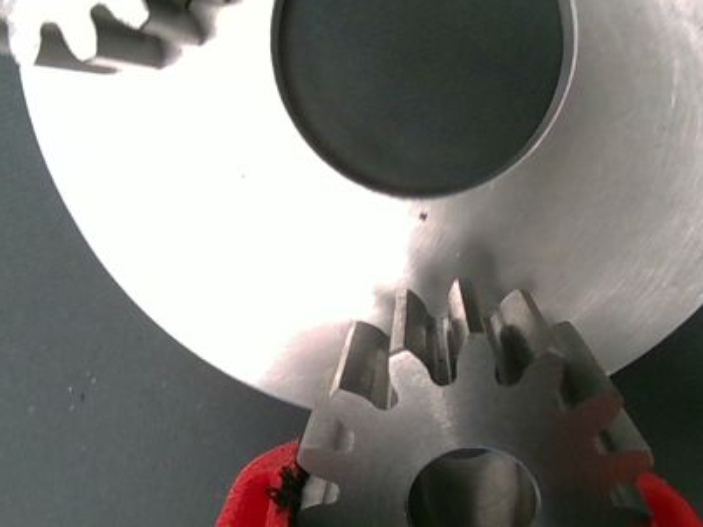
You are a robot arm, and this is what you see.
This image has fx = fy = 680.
[request] please estimate depth for the carrier disc at (x=655, y=180)
[reply] 4.4 inches.
[request] At what distance from the camera does the spot at pixel (x=574, y=505) appear?
[reply] 3.0 inches.
[request] Please give distance of the spot at pixel (x=81, y=360) from the carrier disc at (x=655, y=180).
[reply] 4.4 inches.
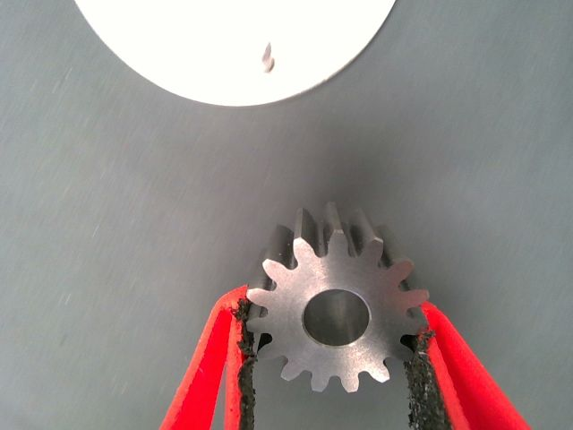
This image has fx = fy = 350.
[request] please estimate depth for the spot at pixel (x=156, y=183)
[reply] 5.9 inches.
[request] At what distance from the camera does the shiny disc at (x=233, y=45) appear?
[reply] 5.3 inches.
[request] Please give distance of the silvery planetary gear at (x=334, y=309) from the shiny disc at (x=233, y=45).
[reply] 4.2 inches.
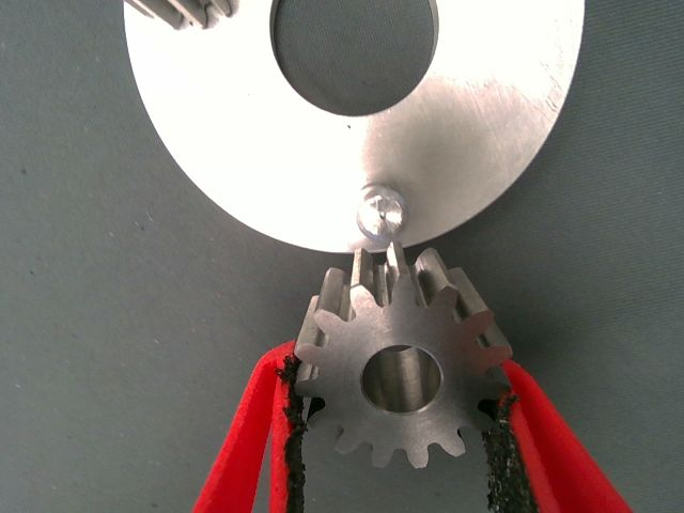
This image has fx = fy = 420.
[request] please estimate depth for the bare carrier pin at (x=381, y=211)
[reply] 5.0 inches.
[request] At what distance from the camera does the planetary gear at (x=401, y=374) appear?
[reply] 3.5 inches.
[request] Please give distance of the bare carrier pin at (x=381, y=211) from the planetary gear at (x=401, y=374).
[reply] 2.2 inches.
